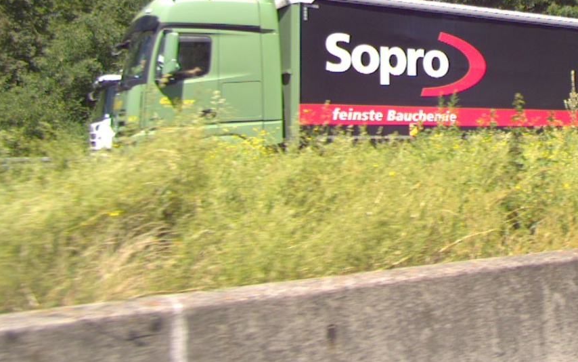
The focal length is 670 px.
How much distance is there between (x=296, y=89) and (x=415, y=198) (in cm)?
914

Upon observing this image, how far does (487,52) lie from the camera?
13706 mm

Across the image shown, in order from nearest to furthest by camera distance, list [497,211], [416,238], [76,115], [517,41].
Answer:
[416,238], [497,211], [517,41], [76,115]

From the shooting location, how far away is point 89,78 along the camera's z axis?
28.4 metres

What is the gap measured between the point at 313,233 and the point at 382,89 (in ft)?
33.5

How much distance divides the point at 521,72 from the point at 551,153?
35.2 ft

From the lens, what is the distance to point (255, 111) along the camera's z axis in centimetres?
1201

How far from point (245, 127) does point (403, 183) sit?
8.94m

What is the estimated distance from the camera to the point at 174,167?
12.3ft

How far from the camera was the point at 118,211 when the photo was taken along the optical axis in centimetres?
345

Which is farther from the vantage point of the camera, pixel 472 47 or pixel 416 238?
pixel 472 47

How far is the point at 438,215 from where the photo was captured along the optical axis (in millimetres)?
3419

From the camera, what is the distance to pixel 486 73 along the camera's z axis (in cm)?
1375

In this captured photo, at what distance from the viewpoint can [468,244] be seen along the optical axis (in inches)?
132

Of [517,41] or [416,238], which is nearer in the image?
[416,238]

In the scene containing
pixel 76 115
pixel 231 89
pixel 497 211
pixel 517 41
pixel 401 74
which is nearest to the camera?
pixel 497 211

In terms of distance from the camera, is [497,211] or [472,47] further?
[472,47]

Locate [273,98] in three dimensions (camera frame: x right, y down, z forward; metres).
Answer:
(-0.27, -1.44, 12.31)

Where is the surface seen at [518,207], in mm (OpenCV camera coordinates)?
(1382, 166, 3886)

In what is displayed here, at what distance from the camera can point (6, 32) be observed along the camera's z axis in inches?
1226

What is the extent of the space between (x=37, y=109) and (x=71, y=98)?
112 inches

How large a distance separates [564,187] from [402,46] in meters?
9.69

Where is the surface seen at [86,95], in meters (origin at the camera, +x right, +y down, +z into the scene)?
(-8.22, -3.53, 29.65)
